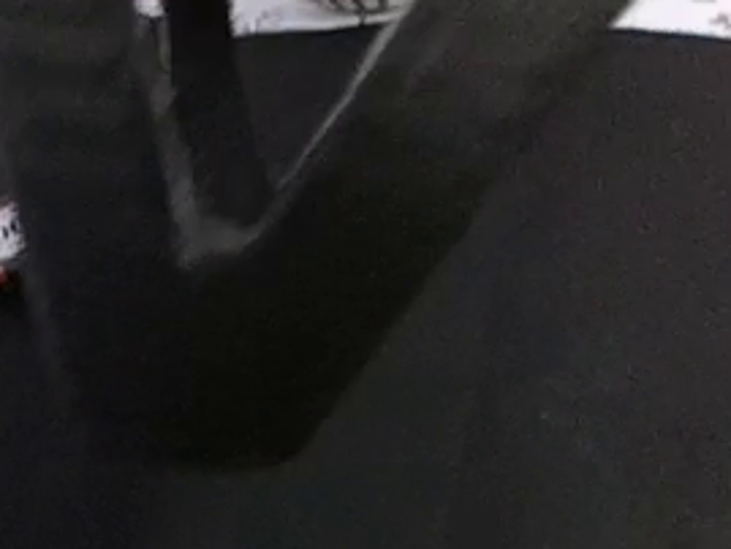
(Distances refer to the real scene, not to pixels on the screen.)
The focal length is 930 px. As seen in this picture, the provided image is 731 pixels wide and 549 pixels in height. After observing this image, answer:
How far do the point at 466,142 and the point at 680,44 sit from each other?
0.28 m

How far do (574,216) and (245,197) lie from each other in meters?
0.12

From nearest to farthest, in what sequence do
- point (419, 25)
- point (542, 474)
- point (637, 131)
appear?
1. point (419, 25)
2. point (542, 474)
3. point (637, 131)

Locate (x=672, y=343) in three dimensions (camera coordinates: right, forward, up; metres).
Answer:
(0.064, 0.187, -0.013)

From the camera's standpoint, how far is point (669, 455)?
16.3 cm

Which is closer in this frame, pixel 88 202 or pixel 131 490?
pixel 88 202

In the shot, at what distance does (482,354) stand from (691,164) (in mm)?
93

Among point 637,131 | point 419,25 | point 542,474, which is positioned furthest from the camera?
point 637,131

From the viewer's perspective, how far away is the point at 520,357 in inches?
7.45

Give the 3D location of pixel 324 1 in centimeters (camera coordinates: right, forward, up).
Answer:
(-1.5, 34.1, 10.3)

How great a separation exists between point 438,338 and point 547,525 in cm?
5.4

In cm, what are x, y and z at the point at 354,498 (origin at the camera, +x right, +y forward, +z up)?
(-0.2, 16.5, -4.1)

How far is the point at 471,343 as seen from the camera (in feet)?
0.64

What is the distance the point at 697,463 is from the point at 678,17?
0.22m

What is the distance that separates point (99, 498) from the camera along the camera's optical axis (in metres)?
0.17

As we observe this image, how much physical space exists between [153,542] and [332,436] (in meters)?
0.04

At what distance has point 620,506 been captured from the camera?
156 mm

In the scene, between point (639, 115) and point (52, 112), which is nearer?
point (52, 112)

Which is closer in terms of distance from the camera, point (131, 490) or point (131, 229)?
point (131, 229)

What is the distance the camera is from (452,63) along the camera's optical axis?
5.1cm

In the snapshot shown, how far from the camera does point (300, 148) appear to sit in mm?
268

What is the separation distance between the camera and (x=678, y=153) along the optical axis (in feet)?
0.80

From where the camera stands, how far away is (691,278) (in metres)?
0.20
